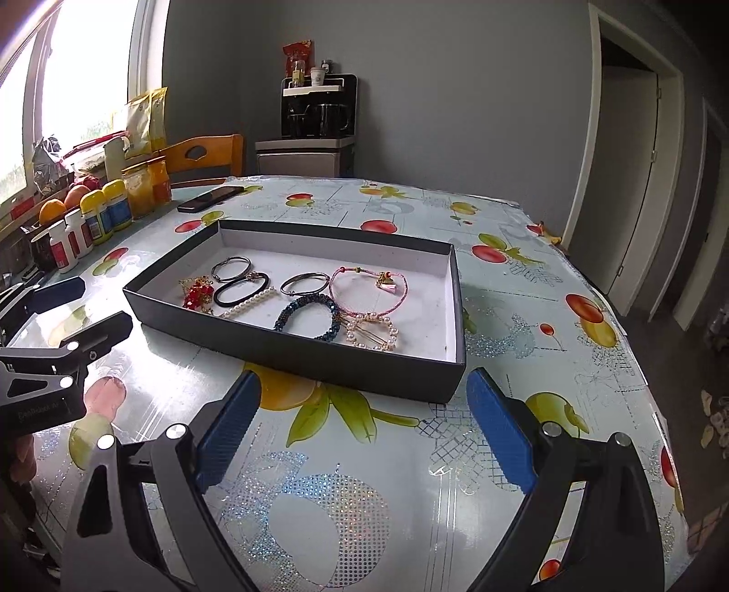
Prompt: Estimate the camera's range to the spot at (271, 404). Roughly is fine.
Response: 17 cm

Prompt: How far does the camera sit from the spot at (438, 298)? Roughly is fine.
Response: 27 cm

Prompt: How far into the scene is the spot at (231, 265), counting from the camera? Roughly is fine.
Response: 30 cm

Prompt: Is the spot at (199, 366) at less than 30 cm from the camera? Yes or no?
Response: yes

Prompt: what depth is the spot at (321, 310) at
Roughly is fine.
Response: 24 cm

